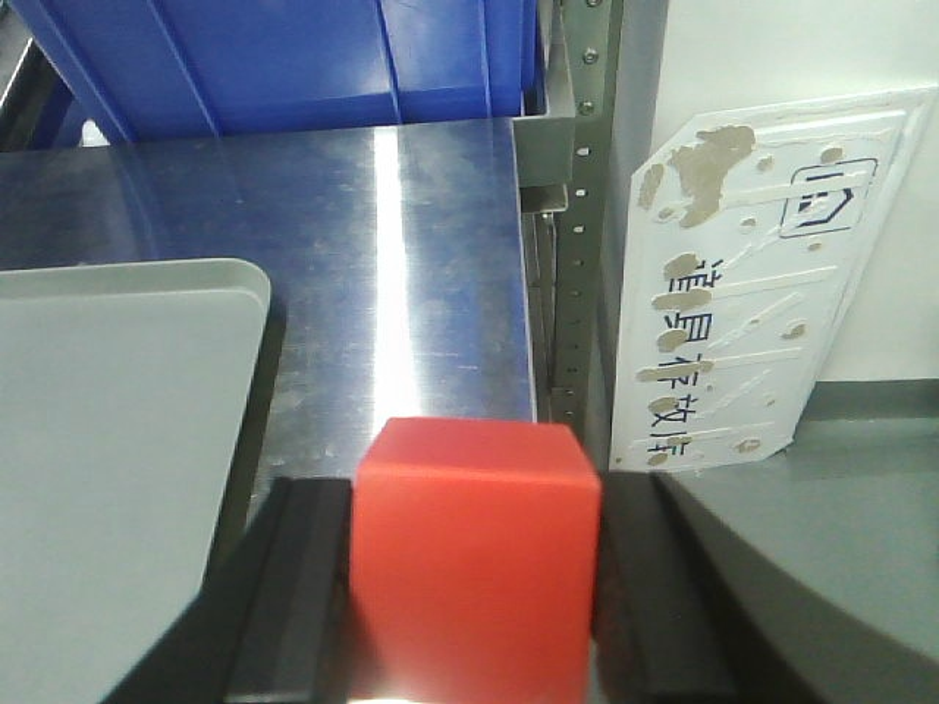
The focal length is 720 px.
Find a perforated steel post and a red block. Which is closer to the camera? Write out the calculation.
Perforated steel post: at (584, 220), depth ≈ 75.5 cm
Red block: at (473, 566), depth ≈ 9.3 cm
Comparison: 9.3 < 75.5
Closer to the camera: red block
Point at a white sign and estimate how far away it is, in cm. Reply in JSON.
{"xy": [747, 279], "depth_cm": 89.4}
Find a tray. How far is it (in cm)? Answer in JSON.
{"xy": [116, 439], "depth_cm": 35.3}
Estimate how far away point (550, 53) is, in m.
0.555
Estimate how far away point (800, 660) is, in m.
0.065
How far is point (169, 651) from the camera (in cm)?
7.3
